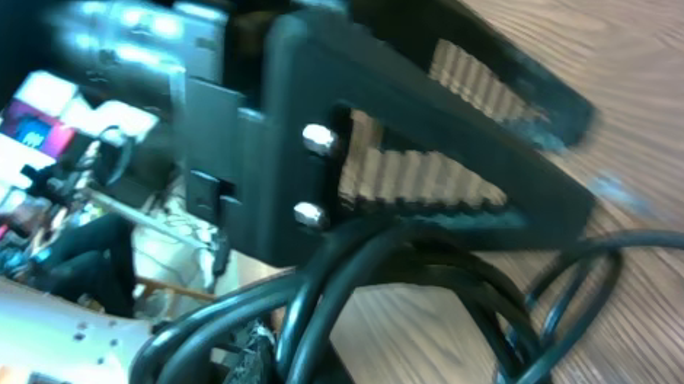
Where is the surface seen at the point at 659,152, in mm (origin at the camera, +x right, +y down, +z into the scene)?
(230, -29, 361)

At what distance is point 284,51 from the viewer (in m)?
0.097

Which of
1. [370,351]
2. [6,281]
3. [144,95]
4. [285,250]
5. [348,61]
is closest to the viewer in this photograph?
[348,61]

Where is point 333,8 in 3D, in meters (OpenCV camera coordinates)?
(-0.002, -0.049, 0.125)

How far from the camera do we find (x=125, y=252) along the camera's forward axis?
192.1 centimetres

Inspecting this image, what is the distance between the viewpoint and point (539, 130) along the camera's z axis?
0.168m

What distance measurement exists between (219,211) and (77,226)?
2064 millimetres

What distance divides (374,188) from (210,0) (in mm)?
61

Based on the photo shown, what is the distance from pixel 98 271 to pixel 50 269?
179 mm

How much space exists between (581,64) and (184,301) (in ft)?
6.239

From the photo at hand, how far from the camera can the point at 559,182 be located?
10.5 centimetres

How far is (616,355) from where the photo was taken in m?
0.316

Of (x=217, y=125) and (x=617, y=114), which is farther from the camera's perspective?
(x=617, y=114)

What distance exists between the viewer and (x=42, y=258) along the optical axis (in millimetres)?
1756

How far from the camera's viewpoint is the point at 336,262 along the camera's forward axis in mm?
98

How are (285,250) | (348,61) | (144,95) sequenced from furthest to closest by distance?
(144,95)
(285,250)
(348,61)

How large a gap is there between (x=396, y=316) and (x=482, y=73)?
0.328m

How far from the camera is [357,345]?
47.3cm

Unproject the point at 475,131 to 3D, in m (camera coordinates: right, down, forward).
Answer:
(0.028, -0.013, 0.102)

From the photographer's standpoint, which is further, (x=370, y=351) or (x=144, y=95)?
(x=370, y=351)

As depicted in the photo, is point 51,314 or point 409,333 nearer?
point 51,314

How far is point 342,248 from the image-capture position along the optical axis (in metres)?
0.101

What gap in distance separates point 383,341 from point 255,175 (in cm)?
37.4
